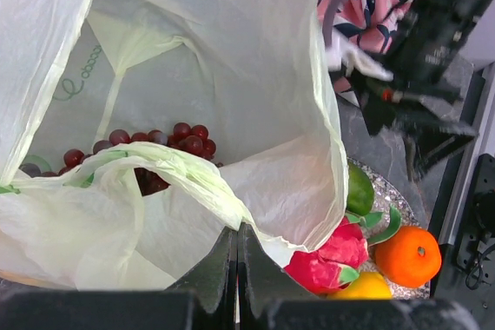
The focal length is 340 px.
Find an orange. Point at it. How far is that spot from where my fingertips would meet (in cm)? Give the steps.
Where the fingertips would meet: at (238, 232), depth ≈ 14.9 cm
Orange: at (407, 258), depth ≈ 39.0 cm
Forward = object depth − fingertip depth = 39.0 − 14.9 = 24.1 cm
Right of the fingertips ≈ 19.3 cm
Down from the fingertips ≈ 6.1 cm
Distance = √(forward² + right² + down²) = √(24.1² + 19.3² + 6.1²) = 31.5 cm
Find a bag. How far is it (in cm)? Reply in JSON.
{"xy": [87, 71], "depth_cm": 39.4}
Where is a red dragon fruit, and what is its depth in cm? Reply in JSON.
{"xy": [325, 270], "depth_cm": 31.9}
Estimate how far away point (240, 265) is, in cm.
10.2
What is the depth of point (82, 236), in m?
0.197
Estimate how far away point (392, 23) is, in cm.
46.3
